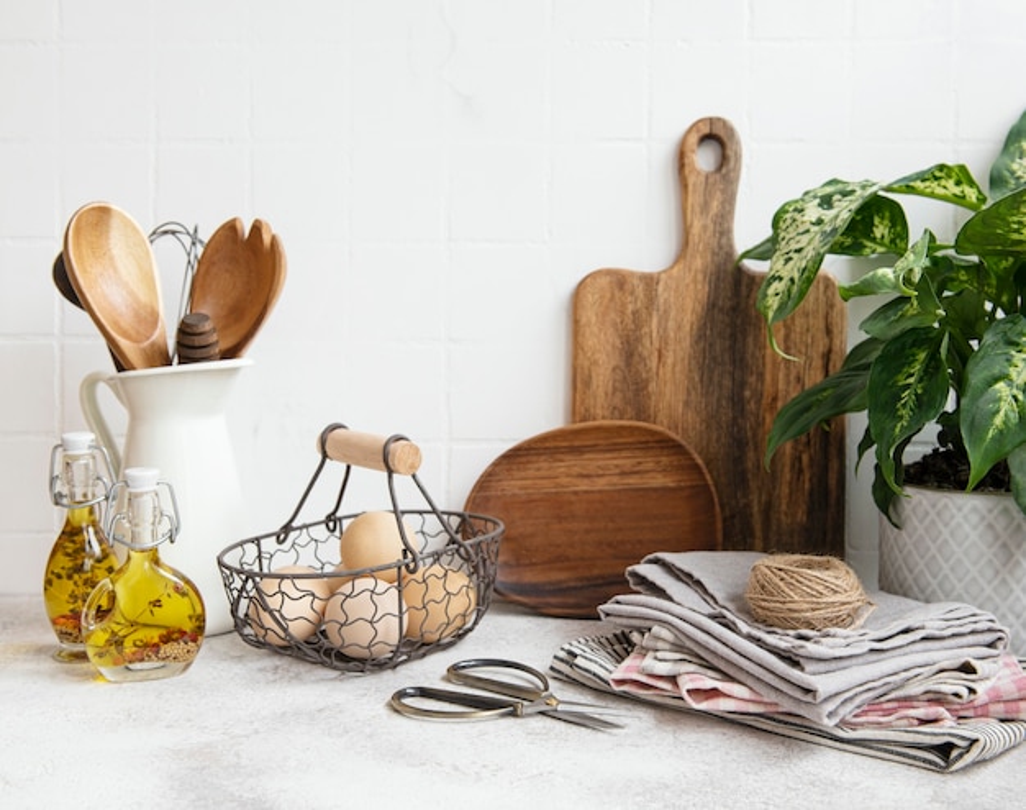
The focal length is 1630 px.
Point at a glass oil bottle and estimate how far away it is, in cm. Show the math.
Location: (76, 538)
Endpoints: (68, 659), (84, 432)
Apparent span = √((84 - 68)² + (659 - 432)²) = 228 px
Real span ≈ 14.5 cm
Depth = focal length × real span / apparent span = 1630 × 14.5 / 228 = 103.7 cm
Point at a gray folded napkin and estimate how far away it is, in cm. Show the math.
Location: (800, 653)
Endpoints: (600, 607), (997, 656)
Apparent span = √((997 - 600)² + (656 - 607)²) = 400 px
Real span ≈ 22.5 cm
Depth = focal length × real span / apparent span = 1630 × 22.5 / 400 = 91.7 cm
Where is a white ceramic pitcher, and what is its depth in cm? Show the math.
Location: (181, 459)
Endpoints: (154, 368), (230, 627)
Apparent span = √((230 - 154)² + (627 - 368)²) = 270 px
Real span ≈ 17.5 cm
Depth = focal length × real span / apparent span = 1630 × 17.5 / 270 = 105.6 cm
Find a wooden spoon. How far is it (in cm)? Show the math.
Location: (117, 282)
Endpoints: (87, 205), (149, 368)
Apparent span = √((149 - 87)² + (368 - 205)²) = 174 px
Real span ≈ 11.4 cm
Depth = focal length × real span / apparent span = 1630 × 11.4 / 174 = 106.8 cm
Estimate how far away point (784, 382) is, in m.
1.154
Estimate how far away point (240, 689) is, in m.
0.979
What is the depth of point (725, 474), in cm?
116.1
